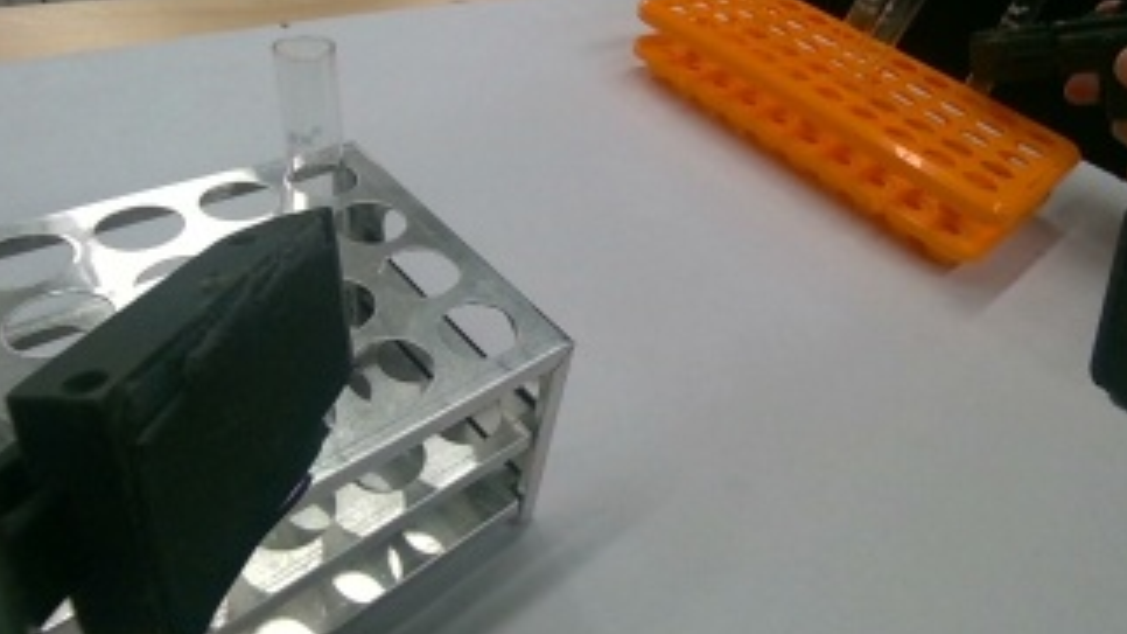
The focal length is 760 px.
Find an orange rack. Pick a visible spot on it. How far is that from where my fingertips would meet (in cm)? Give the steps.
Where the fingertips would meet: at (707, 234), depth ≈ 11.2 cm
Orange rack: at (943, 162), depth ≈ 37.4 cm
Forward = object depth − fingertip depth = 37.4 − 11.2 = 26.2 cm
Right of the fingertips ≈ 13.9 cm
Down from the fingertips ≈ -3.1 cm
Distance = √(forward² + right² + down²) = √(26.2² + 13.9² + (-3.1)²) = 29.8 cm
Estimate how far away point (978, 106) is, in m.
0.44
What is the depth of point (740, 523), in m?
0.24
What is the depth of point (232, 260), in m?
0.07
